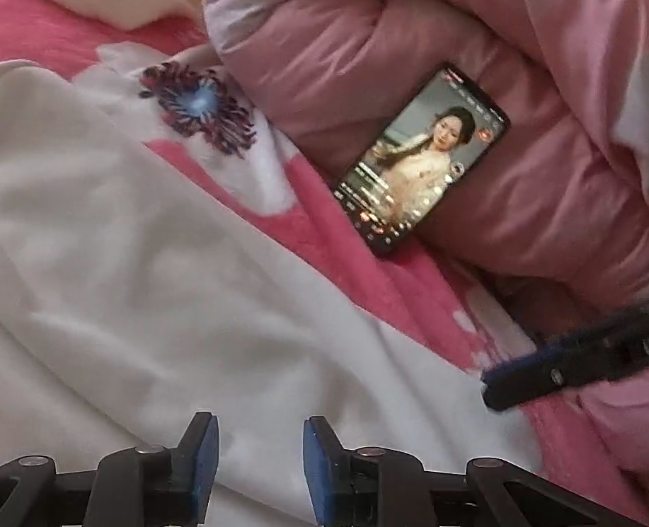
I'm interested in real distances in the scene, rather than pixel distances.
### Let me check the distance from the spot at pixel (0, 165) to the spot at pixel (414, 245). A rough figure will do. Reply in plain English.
From the spot at pixel (0, 165) to the spot at pixel (414, 245) it is 12 in.

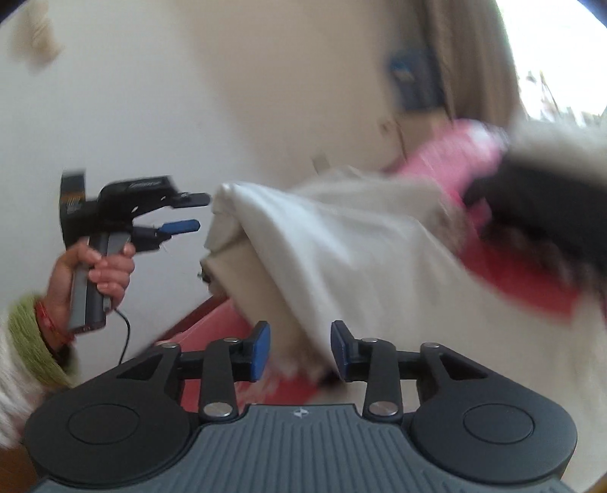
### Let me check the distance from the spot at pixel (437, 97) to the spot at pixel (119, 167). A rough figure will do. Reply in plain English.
From the spot at pixel (437, 97) to the spot at pixel (119, 167) it is 67 in.

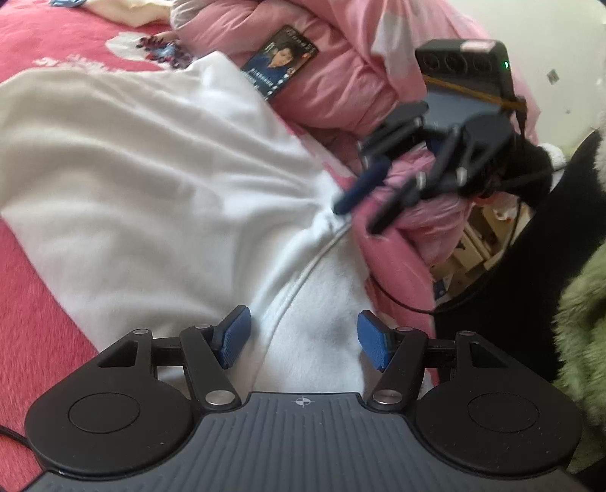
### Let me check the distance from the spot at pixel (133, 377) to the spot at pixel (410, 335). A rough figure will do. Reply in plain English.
From the spot at pixel (133, 377) to the spot at pixel (410, 335) it is 4 in.

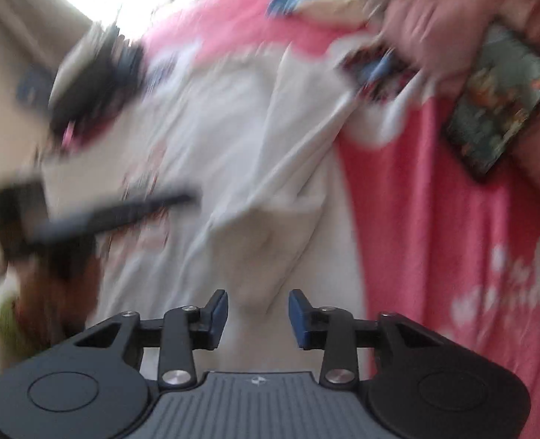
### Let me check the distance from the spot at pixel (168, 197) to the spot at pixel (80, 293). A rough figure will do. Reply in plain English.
From the spot at pixel (168, 197) to the spot at pixel (80, 293) it is 5 in.

